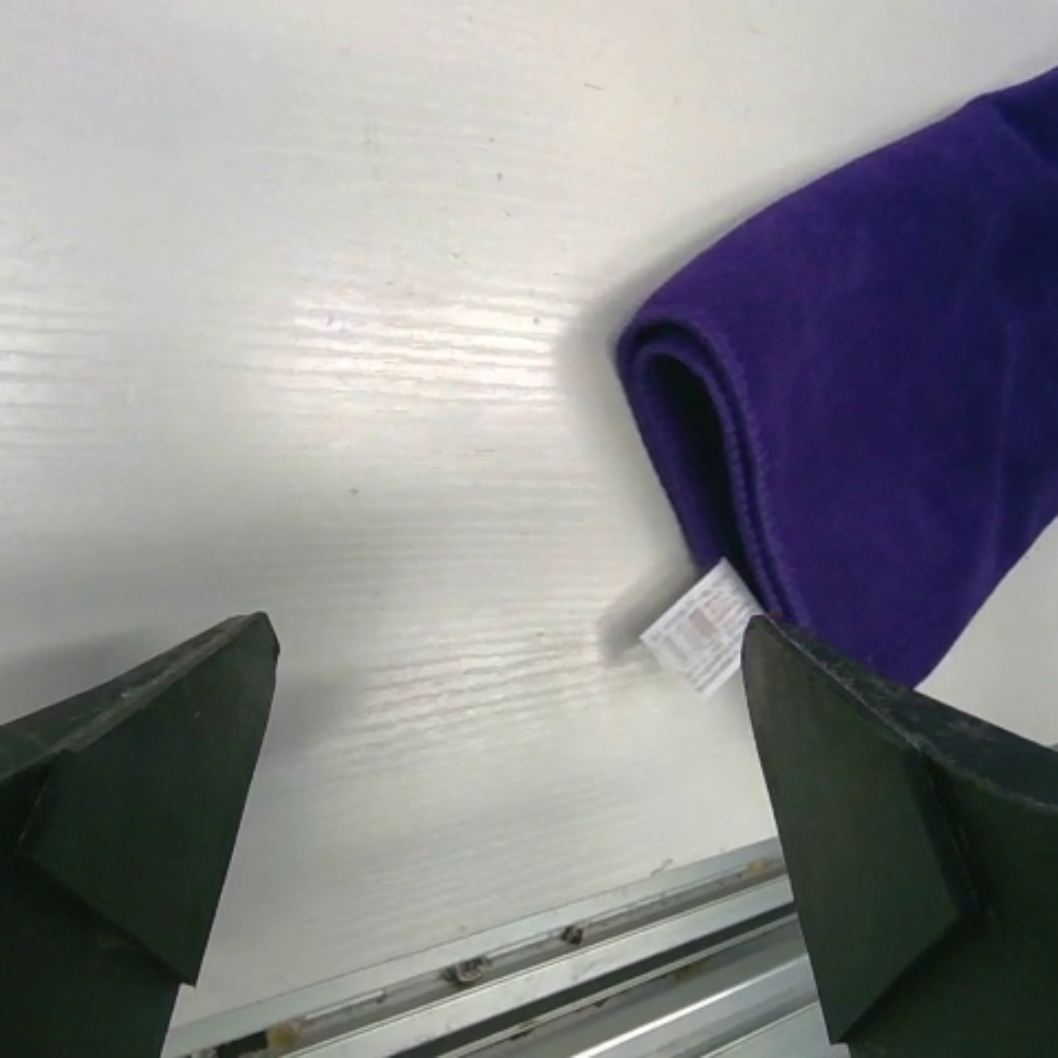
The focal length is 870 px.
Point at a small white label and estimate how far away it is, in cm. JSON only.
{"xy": [695, 640], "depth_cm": 23.8}
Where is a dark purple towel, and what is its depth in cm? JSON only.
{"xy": [959, 331], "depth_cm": 27.8}
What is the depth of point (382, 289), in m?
0.190
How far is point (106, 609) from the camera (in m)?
0.166
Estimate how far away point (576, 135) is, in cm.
21.3
